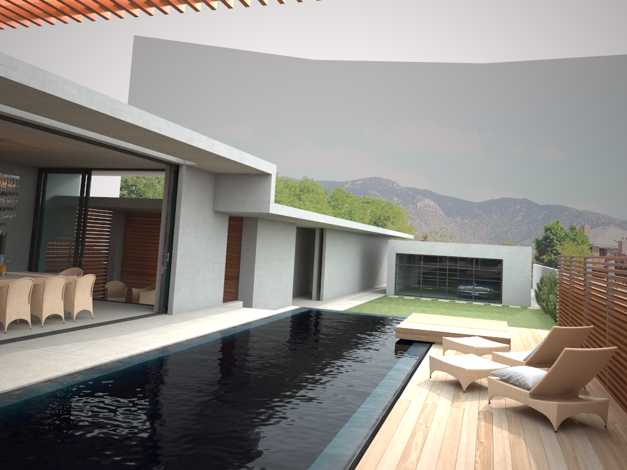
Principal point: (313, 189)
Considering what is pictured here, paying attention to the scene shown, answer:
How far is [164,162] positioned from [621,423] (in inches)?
362

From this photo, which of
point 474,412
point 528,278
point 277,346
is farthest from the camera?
point 528,278

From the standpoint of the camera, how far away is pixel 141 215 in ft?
57.1

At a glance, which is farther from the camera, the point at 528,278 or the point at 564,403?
the point at 528,278

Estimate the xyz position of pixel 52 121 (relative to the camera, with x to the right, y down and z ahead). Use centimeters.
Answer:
(-402, -105, 833)

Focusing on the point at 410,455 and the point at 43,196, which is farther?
the point at 43,196

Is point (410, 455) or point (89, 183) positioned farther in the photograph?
point (89, 183)

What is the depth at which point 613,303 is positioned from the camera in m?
7.01

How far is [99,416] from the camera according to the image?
5001mm

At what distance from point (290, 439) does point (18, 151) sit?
945 centimetres

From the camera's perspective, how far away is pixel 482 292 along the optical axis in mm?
26031

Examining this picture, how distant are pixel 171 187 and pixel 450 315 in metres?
12.3

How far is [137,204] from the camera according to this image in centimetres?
1388

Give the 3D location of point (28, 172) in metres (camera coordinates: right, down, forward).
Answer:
(-7.29, -0.43, 13.85)

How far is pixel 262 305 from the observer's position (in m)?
16.2

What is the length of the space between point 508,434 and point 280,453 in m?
2.25

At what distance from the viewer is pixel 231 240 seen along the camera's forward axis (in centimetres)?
1745

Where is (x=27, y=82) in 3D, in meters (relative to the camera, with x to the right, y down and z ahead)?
(-3.19, -1.20, 6.05)

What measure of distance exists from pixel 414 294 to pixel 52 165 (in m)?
18.7

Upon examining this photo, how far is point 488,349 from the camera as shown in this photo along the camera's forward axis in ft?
26.9

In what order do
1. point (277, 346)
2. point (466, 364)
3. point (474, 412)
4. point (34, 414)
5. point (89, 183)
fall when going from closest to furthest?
point (34, 414) < point (474, 412) < point (466, 364) < point (277, 346) < point (89, 183)

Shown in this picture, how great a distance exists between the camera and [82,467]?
3906 millimetres

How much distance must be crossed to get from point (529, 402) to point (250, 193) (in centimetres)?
853
